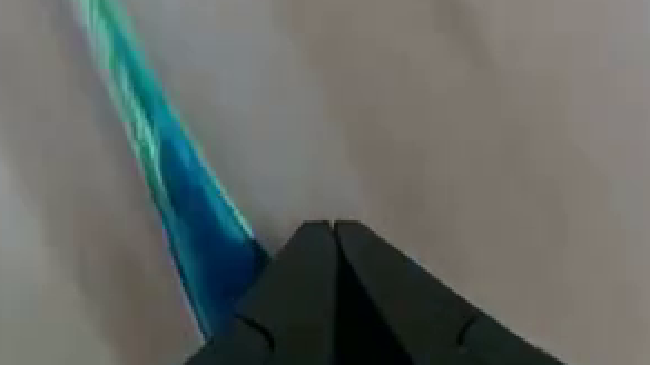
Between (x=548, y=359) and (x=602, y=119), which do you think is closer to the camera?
(x=548, y=359)

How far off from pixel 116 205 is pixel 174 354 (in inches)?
0.83

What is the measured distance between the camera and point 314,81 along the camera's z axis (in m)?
0.09

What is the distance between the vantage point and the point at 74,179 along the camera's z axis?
8.7 centimetres

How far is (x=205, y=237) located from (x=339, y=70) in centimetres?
2.7

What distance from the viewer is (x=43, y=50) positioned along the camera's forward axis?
0.275 ft

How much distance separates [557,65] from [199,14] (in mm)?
49

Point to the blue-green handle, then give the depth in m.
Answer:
[123, 94], 0.087 m

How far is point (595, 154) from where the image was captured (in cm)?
10.3

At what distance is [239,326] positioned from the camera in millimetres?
73

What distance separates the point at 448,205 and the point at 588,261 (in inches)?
0.88

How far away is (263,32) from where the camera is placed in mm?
89

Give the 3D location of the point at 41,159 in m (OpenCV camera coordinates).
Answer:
(-0.035, -0.003, 0.086)

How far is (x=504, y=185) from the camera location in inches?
3.95

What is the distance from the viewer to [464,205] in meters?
0.10

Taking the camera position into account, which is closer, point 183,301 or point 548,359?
point 548,359

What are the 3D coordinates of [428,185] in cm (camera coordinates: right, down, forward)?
(1.3, 0.0, 9.8)
